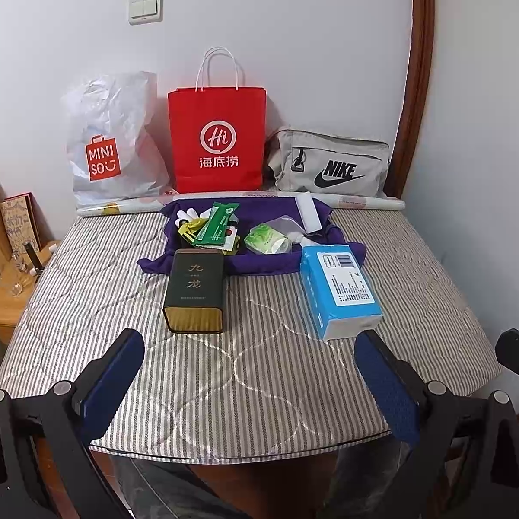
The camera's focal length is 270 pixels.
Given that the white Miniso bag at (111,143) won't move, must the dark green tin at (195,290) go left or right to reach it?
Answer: Left
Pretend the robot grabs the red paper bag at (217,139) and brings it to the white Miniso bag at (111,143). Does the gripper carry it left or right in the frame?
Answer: Left
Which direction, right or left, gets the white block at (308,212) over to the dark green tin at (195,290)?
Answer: Left
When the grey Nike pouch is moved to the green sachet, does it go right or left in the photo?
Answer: Left
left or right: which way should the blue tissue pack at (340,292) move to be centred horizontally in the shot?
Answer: Left
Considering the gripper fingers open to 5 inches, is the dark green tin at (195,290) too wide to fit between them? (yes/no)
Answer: No
